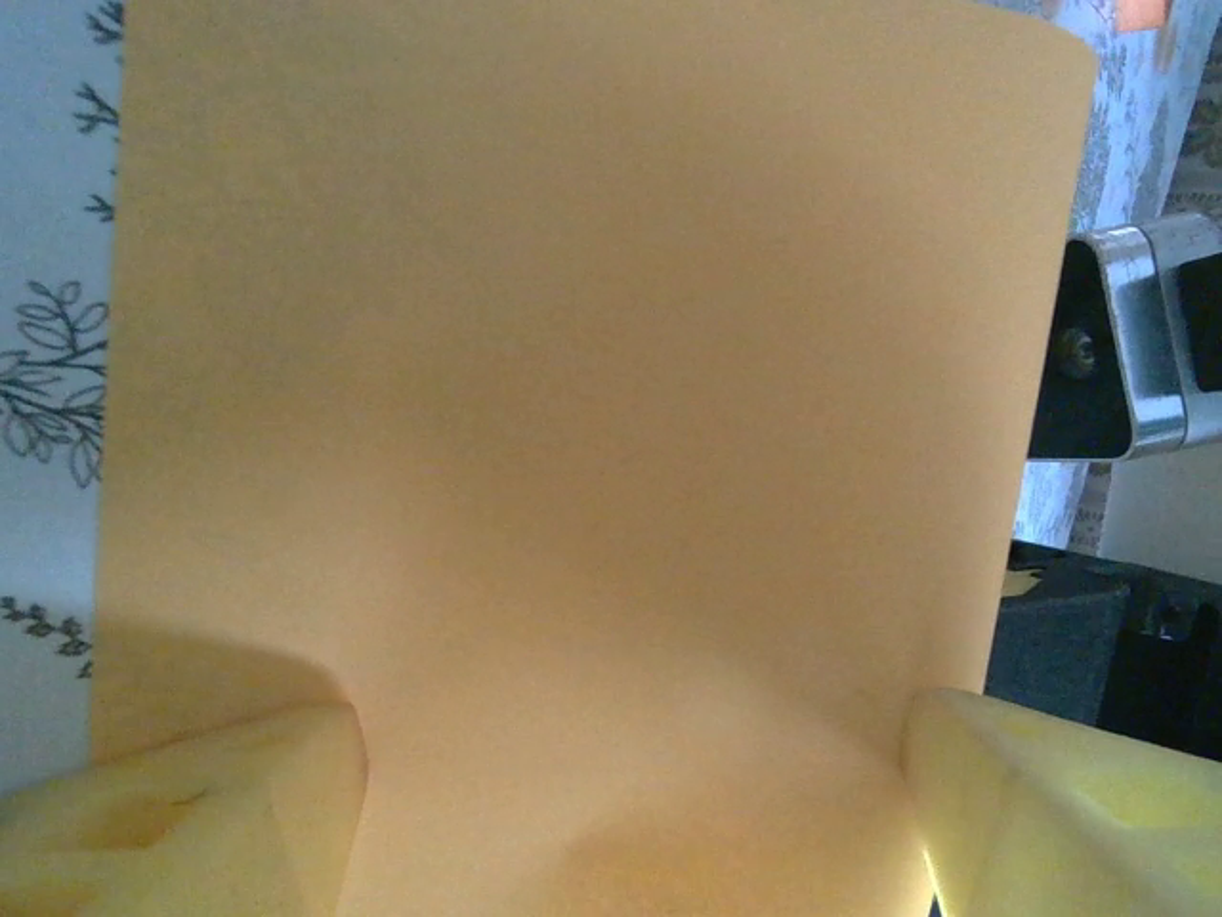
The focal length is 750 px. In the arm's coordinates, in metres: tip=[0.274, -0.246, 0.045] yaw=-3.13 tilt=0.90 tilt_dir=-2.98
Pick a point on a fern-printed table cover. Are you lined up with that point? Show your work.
Fern-printed table cover: at (62, 46)
Where the gripper would land if it went straight down: (602, 716)
Offset right in the image ≈ -0.036 m
Offset up in the image ≈ 0.076 m
Image right, in the arm's axes = (cos(yaw), sin(yaw)) = (cos(-3.13), sin(-3.13)) = (-1.000, -0.012)
Image up, in the arm's axes = (-sin(yaw), cos(yaw)) = (0.012, -1.000)
Move = offset right × image right + offset up × image up = -0.036 × (-1.000, -0.012) + 0.076 × (0.012, -1.000) = (0.037, -0.076) m
Target = tip + move = (0.274, -0.246) + (0.037, -0.076) = (0.311, -0.322) m
Distance to move = √(0.037² + (-0.076)²) = 0.085 m
Lined up (within 0.02 m)? 0.085 ≥ 0.02, so no
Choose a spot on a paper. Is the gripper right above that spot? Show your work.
Paper: at (579, 352)
Where the gripper would land if it went straight down: (602, 716)
Offset right in the image ≈ 0.006 m, ignoring height (the point only appears left of the landing spot because of the viewpoint)
Offset up in the image ≈ 0.046 m
Image right, in the arm's axes = (cos(yaw), sin(yaw)) = (cos(-3.13), sin(-3.13)) = (-1.000, -0.012)
Image up, in the arm's axes = (-sin(yaw), cos(yaw)) = (0.012, -1.000)
Move = offset right × image right + offset up × image up = 0.006 × (-1.000, -0.012) + 0.046 × (0.012, -1.000) = (-0.005, -0.046) m
Target = tip + move = (0.274, -0.246) + (-0.005, -0.046) = (0.269, -0.292) m
Distance to move = √((-0.005)² + (-0.046)²) = 0.046 m
Lined up (within 0.02 m)? 0.046 ≥ 0.02, so no
